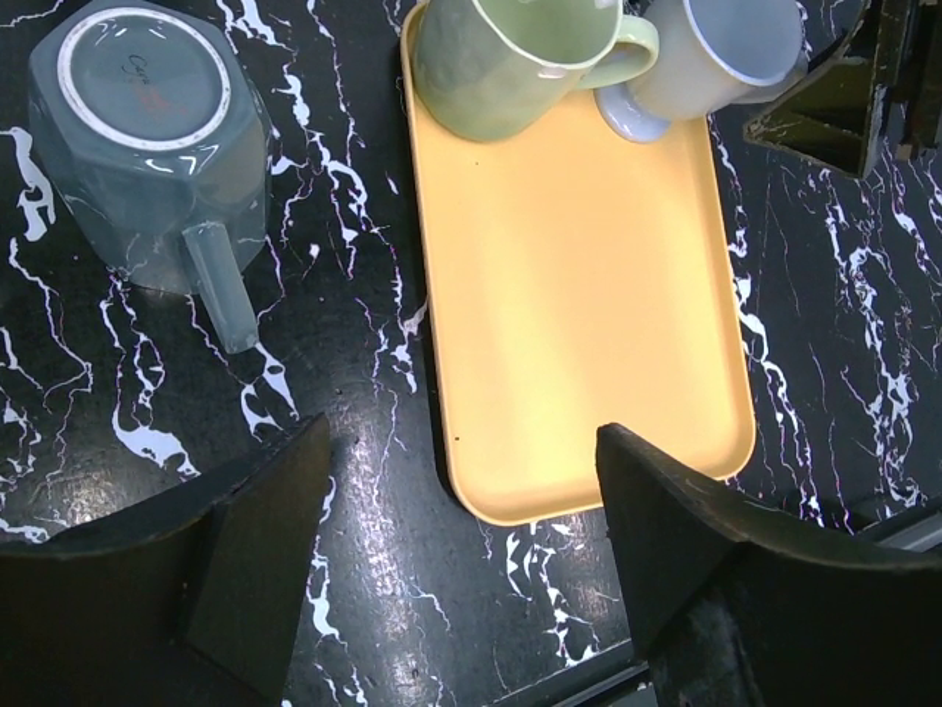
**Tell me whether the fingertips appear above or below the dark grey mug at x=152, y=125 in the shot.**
below

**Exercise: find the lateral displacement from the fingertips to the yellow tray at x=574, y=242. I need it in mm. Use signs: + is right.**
65

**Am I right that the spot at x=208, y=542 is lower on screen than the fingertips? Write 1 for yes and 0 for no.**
1

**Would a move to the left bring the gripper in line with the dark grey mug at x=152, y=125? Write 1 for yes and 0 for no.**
1

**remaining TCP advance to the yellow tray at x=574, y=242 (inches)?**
8.2

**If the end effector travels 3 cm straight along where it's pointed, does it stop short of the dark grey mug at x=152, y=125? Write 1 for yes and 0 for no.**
1

